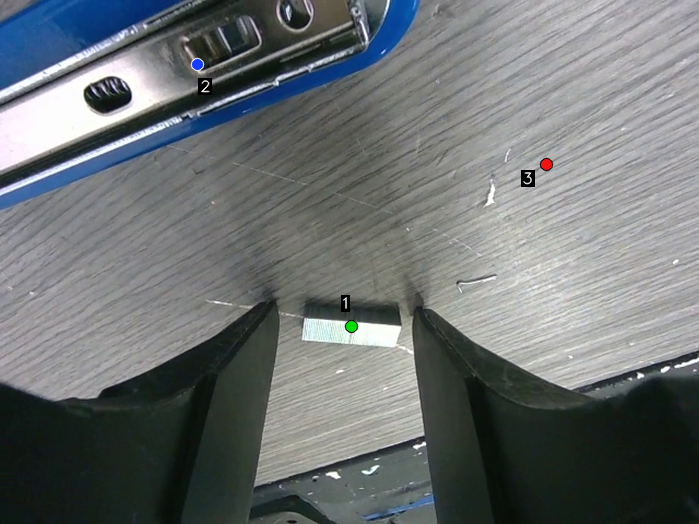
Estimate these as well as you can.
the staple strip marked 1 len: 3.4 cm
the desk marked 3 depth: 11.6 cm
